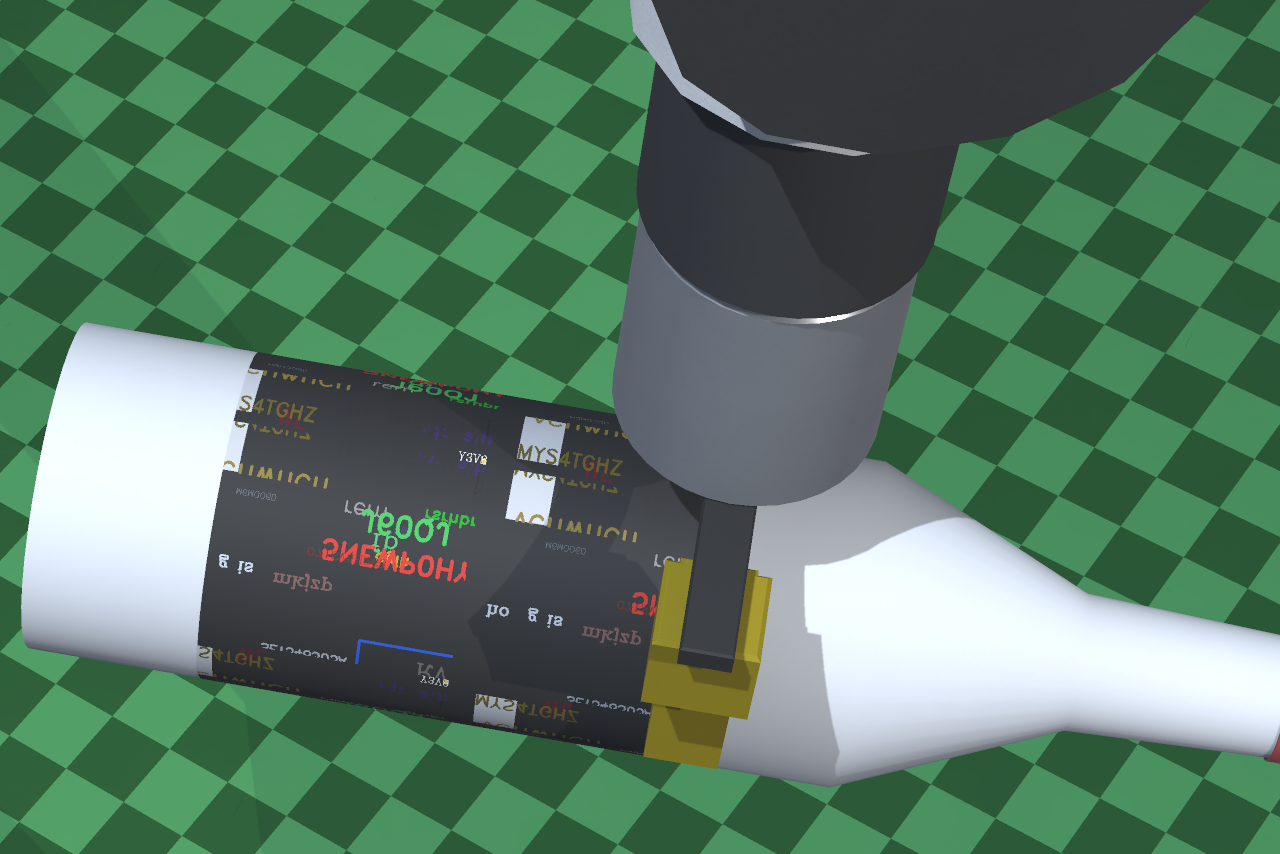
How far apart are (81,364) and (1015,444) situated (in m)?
1.590

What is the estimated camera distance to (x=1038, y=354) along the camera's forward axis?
249.3cm

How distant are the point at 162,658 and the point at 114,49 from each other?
1.827 m

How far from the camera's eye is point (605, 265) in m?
2.556

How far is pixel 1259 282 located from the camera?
8.260 ft

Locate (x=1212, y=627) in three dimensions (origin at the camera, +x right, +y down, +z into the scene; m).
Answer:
(0.131, 0.046, 0.920)

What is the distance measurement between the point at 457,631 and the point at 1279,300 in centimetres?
167.9

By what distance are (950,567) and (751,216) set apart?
153 mm

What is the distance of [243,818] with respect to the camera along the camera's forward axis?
7.603 feet

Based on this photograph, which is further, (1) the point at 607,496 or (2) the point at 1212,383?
(2) the point at 1212,383

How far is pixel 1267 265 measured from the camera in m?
2.526

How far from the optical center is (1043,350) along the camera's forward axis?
98.20 inches

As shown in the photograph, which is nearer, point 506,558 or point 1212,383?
point 506,558

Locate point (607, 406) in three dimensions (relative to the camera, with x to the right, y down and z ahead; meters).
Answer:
(-0.020, -0.013, 2.486)

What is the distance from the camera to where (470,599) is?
0.889 m

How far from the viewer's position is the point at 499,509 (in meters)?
0.891

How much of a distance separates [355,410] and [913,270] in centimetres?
15.6

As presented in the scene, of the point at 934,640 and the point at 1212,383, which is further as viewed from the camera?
the point at 1212,383

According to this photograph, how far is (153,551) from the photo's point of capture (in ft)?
2.918

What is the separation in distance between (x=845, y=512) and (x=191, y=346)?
0.153m

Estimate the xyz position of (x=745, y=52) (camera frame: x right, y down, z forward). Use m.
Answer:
(0.018, -0.064, 0.692)
